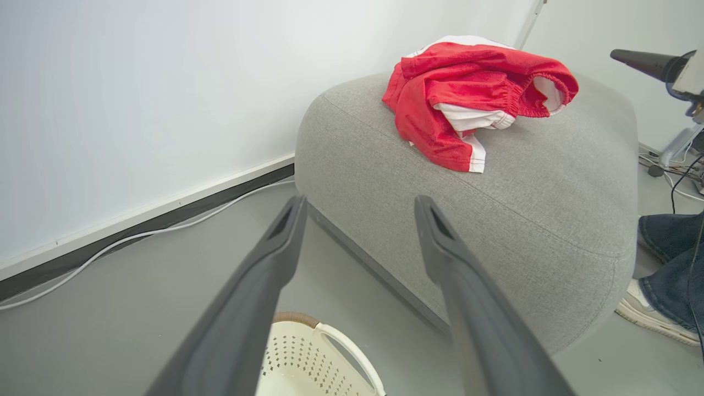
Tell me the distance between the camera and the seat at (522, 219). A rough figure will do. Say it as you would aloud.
Two hundred ninety-six millimetres
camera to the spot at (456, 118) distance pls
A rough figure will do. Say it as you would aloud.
Three hundred four millimetres
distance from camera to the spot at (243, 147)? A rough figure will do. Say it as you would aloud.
Five hundred eighty-two millimetres
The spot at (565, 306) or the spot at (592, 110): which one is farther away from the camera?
The spot at (592, 110)
